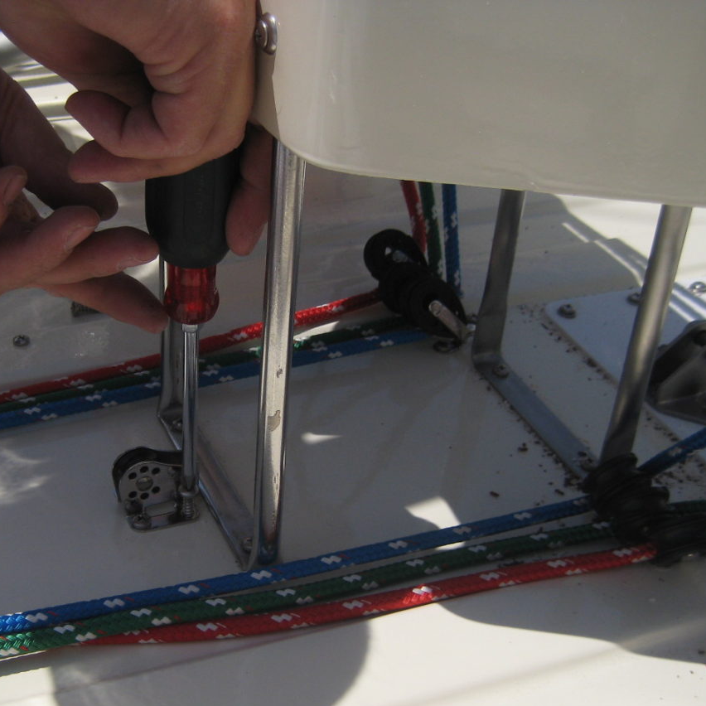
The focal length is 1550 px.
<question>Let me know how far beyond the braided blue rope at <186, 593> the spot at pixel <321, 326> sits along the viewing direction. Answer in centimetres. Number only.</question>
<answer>21.0</answer>
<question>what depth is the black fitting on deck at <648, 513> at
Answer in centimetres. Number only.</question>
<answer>83.7</answer>
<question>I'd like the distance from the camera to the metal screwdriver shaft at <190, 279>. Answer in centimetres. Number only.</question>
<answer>79.1</answer>
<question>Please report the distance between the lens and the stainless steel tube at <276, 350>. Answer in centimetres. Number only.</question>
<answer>76.5</answer>
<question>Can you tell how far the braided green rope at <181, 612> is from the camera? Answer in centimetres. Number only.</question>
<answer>80.6</answer>
